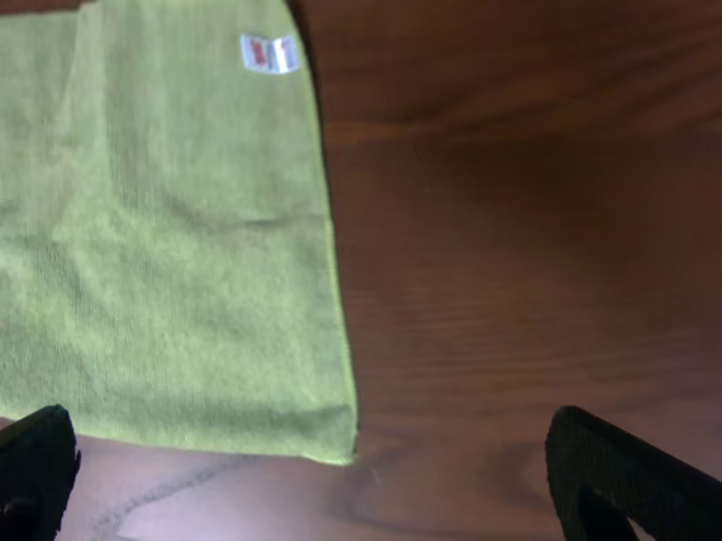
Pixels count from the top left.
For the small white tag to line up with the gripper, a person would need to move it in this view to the right.
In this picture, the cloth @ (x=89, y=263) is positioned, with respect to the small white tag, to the left.
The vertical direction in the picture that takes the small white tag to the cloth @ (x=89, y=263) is down.
